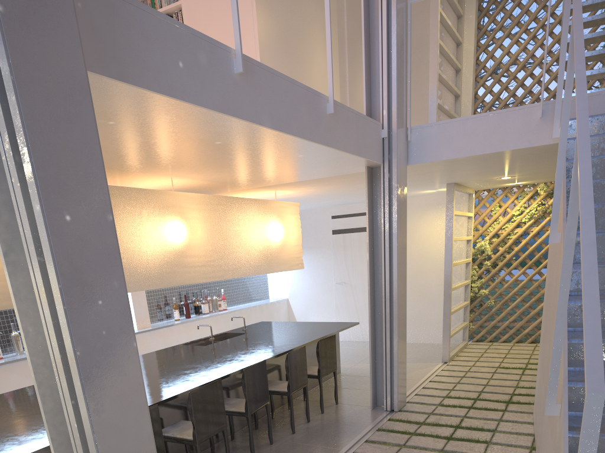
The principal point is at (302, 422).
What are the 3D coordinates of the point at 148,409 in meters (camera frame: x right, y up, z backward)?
(-0.34, 0.03, -1.08)

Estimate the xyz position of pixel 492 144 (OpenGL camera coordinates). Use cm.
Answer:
(85, 125, -219)

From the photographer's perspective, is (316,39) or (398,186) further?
(316,39)

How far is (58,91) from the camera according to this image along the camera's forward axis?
2.72 ft

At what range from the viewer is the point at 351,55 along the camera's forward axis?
3.36 metres

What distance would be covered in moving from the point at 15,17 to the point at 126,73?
0.97 feet

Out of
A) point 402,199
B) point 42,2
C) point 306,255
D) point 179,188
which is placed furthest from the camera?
point 306,255

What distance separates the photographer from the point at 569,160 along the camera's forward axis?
1.77 meters

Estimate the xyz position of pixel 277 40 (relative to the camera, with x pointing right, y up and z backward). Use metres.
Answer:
(-0.13, 2.07, -2.64)

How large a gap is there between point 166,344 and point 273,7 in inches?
82.0

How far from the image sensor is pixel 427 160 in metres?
2.34

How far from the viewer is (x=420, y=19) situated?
364 centimetres

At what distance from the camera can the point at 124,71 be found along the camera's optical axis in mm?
1019

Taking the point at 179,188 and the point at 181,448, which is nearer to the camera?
the point at 181,448

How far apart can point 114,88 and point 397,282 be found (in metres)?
1.63

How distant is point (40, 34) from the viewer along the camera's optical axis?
0.79 m

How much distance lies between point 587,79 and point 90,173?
8.93 feet

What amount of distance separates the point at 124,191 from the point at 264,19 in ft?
4.48

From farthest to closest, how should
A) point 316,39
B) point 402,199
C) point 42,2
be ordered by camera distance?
point 316,39
point 402,199
point 42,2

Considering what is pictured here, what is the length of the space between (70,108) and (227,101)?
1.92 feet

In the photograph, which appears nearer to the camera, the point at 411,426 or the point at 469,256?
the point at 411,426

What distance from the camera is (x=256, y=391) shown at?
215 cm

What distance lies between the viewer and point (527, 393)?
2.81 meters
